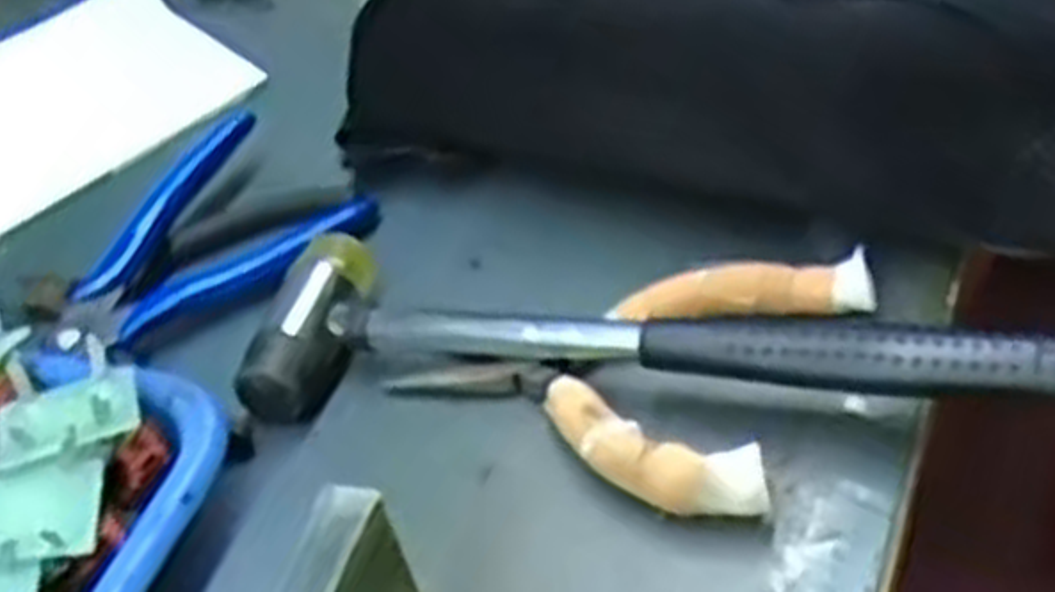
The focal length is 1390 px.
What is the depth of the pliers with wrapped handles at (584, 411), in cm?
42.1
